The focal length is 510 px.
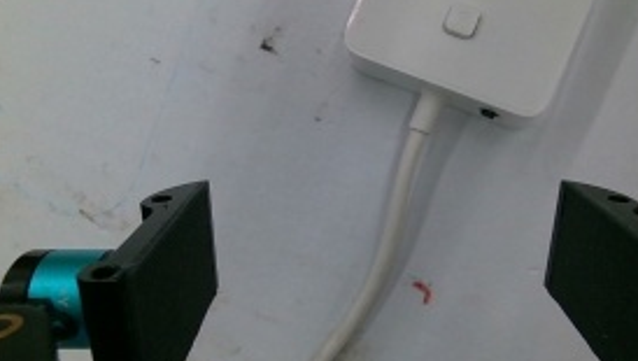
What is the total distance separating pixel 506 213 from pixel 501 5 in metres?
0.086

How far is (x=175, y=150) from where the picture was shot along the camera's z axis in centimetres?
25.3

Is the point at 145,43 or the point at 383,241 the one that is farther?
the point at 145,43

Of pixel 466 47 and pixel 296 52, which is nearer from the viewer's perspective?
pixel 466 47

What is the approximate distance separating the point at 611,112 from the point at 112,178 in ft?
0.773

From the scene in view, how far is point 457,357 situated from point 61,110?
0.758 feet

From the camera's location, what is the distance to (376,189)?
0.763 ft

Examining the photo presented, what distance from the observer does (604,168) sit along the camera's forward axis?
0.214 metres

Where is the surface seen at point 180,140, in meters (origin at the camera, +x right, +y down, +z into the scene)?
(-0.068, -0.019, 0.252)

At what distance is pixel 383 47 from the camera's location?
0.673 feet

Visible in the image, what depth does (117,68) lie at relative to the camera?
0.855 ft

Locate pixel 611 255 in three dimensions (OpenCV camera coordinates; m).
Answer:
(0.054, 0.014, 0.090)

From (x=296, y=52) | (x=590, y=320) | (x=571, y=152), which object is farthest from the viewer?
(x=296, y=52)

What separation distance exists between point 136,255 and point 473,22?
0.164m

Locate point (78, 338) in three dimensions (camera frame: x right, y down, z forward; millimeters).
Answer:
(-38, 25, 79)

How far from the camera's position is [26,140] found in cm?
27.0

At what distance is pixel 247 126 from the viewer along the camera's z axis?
9.67 inches

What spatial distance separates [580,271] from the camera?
0.105m

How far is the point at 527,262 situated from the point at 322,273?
9.2 centimetres

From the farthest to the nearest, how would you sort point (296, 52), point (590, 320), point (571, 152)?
1. point (296, 52)
2. point (571, 152)
3. point (590, 320)

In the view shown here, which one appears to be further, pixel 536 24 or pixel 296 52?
pixel 296 52

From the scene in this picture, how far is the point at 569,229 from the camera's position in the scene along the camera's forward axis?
0.375ft

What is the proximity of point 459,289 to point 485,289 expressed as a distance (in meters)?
0.011
